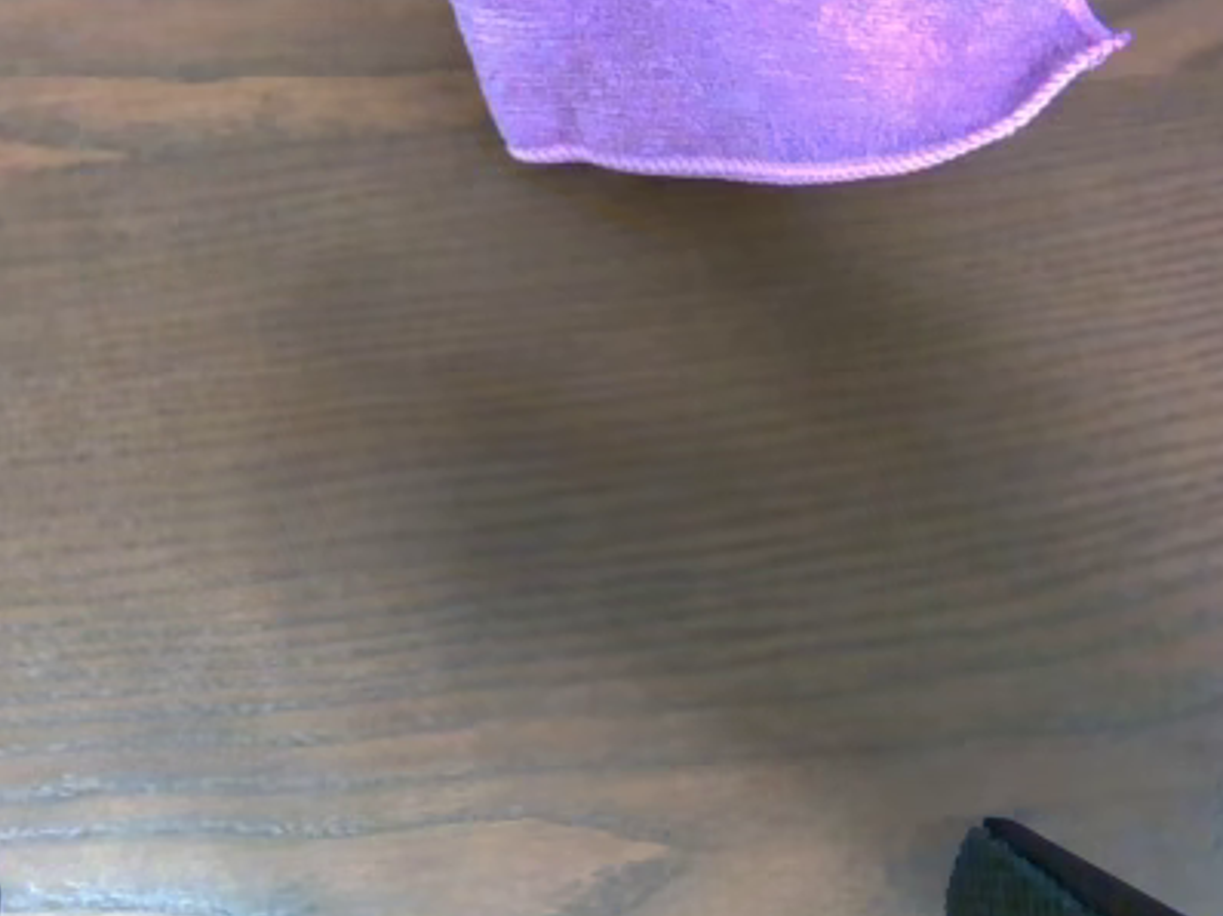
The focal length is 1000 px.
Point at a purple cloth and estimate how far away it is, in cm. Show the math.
Pixel: (757, 81)
Opposite edges: (483, 81), (1067, 81)
Apparent span = 1067 - 483 = 584 px
True span ≈ 14.1 cm
Depth = focal length · true span / apparent span = 1000 · 14.1 / 584 = 24.1 cm
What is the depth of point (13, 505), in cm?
22.4
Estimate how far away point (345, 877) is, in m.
0.210
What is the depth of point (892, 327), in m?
0.245
